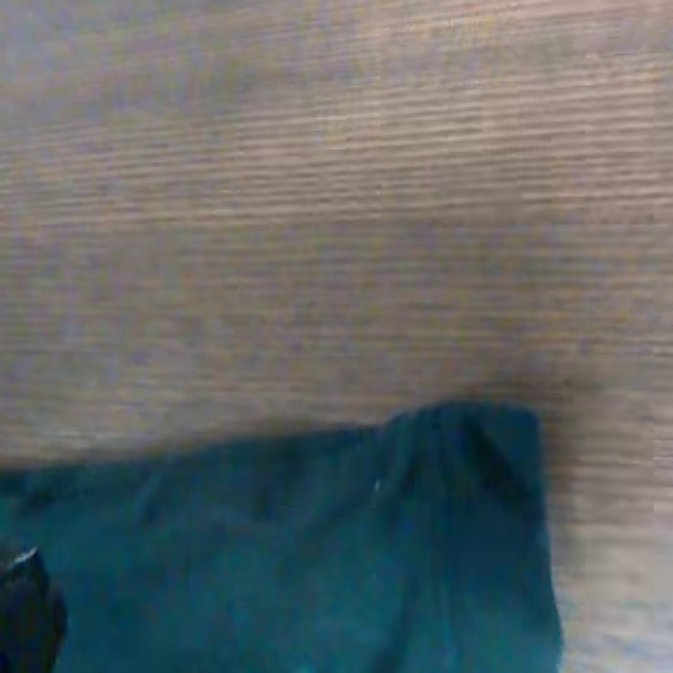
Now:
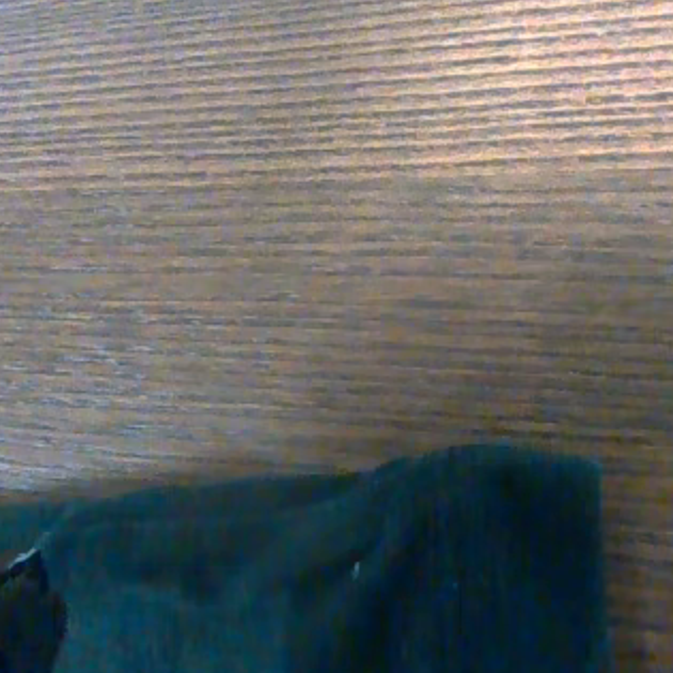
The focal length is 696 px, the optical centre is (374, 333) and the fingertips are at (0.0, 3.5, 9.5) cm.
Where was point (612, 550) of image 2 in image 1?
[548, 472]
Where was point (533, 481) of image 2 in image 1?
[493, 426]
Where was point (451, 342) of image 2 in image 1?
[437, 333]
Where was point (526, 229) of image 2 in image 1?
[489, 252]
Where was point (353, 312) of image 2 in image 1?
[367, 314]
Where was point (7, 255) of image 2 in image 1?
[103, 279]
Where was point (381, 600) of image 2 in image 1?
[394, 507]
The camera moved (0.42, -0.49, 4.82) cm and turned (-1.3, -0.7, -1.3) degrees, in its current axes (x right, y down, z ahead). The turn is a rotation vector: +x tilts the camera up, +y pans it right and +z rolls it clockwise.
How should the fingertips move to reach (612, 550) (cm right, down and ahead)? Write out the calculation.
Same point in image 1: (548, 472)
Lens distortion: small
Without the rotation = (548, 472) rotated by (1.3, 0.7, 1.3) degrees = (553, 460)
Shift in y = 460 - 550 = -90 px
Pixels from centre = 460 - 333 = 127 px
Depth = (focal length · move down - pixels from centre · move ahead) / shift = (696 · (-0.49) - 127 · 4.82) / (-90) = (-341.04 - 612.14) / (-90) = -953.18 / (-90) = 10.6 cm
Right of the camera = (x - centre x) · depth / focal length = (612 - 374) · 10.6 / 696 = 3.6 cm
Down from the camera = (y - centre y) · depth / focal length = (550 - 333) · 10.6 / 696 = 3.3 cm
Offset = (right, down, depth) - fingertips = (3.6, 3.3, 10.6) - (0.0, 3.5, 9.5) = (3.6, -0.2, 1.1) cm
Between the fingers? maybe
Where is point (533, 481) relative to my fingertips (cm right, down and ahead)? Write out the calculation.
Same point in image 1: (493, 426)
Lens distortion: small
Without the rotation = (493, 426) rotated by (1.3, 0.7, 1.3) degrees = (499, 413)
Shift in y = 413 - 481 = -68 px
Pixels from centre = 413 - 333 = 80 px
Depth = (focal length · move down - pixels from centre · move ahead) / shift = (696 · (-0.49) - 80 · 4.82) / (-68) = (-341.04 - 385.6) / (-68) = -726.64 / (-68) = 10.7 cm
Right of the camera = (x - centre x) · depth / focal length = (533 - 374) · 10.7 / 696 = 2.4 cm
Down from the camera = (y - centre y) · depth / focal length = (481 - 333) · 10.7 / 696 = 2.3 cm
Offset = (right, down, depth) - fingertips = (2.4, 2.3, 10.7) - (0.0, 3.5, 9.5) = (2.4, -1.2, 1.2) cm
Between the fingers? no
